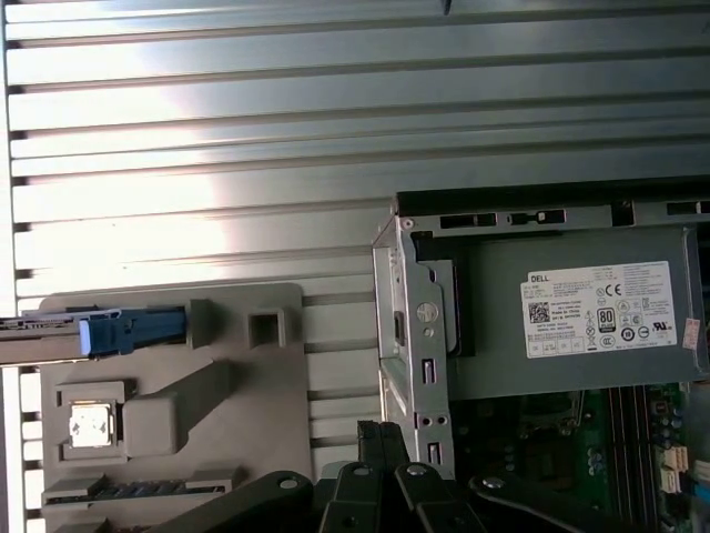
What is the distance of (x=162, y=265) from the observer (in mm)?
372

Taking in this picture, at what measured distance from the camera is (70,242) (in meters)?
0.371

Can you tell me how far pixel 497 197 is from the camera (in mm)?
208

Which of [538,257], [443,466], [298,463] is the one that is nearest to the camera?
[443,466]

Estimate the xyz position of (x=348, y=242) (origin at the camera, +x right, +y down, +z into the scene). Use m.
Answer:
(-0.005, -0.025, 0.376)

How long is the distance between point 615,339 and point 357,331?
20.2 centimetres

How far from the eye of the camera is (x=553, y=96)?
1.267 feet

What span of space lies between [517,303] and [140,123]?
0.342 m

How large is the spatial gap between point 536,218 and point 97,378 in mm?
352

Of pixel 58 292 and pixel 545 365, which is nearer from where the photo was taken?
pixel 545 365

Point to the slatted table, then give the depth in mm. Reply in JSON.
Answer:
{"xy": [222, 111], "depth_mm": 378}

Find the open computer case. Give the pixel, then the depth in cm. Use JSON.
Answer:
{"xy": [428, 334], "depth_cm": 20.2}

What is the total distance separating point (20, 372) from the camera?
365 mm

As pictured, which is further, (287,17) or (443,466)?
(287,17)

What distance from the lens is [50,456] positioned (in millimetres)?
353

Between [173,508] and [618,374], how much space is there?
343mm

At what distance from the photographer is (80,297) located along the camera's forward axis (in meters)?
0.364

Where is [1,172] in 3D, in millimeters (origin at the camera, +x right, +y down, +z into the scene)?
(-301, -85, 370)

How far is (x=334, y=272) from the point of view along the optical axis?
0.375 meters

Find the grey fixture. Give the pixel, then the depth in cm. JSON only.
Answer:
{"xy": [279, 379], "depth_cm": 36.5}
